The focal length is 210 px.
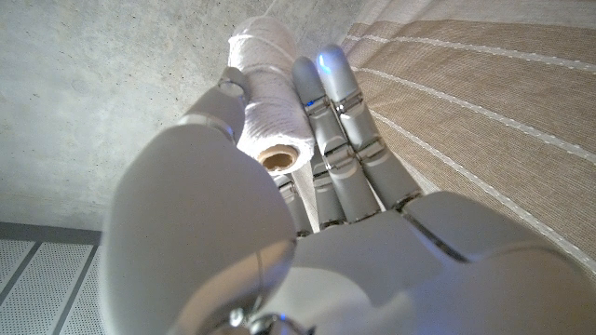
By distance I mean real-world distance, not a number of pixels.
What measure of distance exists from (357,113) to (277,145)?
0.045 meters

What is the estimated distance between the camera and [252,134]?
110 mm

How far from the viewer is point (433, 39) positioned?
0.561 m

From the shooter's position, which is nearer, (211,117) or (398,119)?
(211,117)

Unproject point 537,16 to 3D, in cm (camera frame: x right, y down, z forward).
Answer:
(46.8, -27.6, 39.8)

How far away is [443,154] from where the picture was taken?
464mm

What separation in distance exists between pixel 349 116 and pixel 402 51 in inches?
26.64

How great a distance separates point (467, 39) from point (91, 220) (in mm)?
1655

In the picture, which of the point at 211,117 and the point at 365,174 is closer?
the point at 211,117

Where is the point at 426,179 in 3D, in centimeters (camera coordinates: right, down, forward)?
(31.0, 1.3, 48.0)

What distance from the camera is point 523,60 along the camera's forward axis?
15.57 inches

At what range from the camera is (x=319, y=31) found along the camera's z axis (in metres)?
0.893

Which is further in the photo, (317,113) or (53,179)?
(53,179)

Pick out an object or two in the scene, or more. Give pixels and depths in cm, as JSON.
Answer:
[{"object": "spool", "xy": [271, 93], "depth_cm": 12.0}]

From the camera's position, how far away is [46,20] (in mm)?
644

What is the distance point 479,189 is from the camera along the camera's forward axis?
1.310ft

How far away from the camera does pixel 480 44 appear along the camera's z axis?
1.521ft

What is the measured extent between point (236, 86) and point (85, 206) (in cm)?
136.4
